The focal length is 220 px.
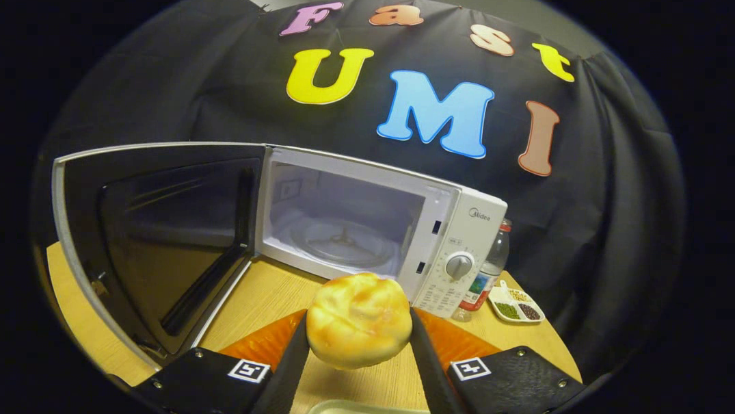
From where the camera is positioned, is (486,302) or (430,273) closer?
(430,273)

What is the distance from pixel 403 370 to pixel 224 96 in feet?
3.857

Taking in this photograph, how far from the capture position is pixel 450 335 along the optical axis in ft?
0.307

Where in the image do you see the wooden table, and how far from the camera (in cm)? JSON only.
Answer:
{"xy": [258, 298], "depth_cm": 29.0}

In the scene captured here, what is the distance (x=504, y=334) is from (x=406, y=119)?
2.244 feet

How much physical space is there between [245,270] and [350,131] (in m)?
0.552

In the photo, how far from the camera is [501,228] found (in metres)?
0.299

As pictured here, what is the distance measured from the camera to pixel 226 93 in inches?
28.47

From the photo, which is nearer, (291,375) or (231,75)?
(291,375)

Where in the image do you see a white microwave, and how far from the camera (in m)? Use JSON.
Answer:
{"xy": [465, 243], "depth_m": 0.276}

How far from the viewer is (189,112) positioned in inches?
26.47

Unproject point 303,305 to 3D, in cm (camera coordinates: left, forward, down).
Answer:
(9.8, 30.1, 17.1)

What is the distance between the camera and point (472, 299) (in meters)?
0.317

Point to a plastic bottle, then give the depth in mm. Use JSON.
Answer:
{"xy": [487, 270], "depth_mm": 302}

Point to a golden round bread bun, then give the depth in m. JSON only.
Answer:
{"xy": [359, 317], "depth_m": 0.107}

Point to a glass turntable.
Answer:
(344,243)

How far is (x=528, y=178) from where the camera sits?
578mm

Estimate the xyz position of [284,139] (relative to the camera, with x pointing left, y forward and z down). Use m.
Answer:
(0.292, 0.726, -0.278)

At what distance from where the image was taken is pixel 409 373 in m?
0.199

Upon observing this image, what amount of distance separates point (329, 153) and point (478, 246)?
260mm

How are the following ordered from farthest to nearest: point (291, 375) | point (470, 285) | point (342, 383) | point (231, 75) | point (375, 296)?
point (231, 75)
point (470, 285)
point (342, 383)
point (375, 296)
point (291, 375)

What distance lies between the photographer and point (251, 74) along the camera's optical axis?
2.276 ft
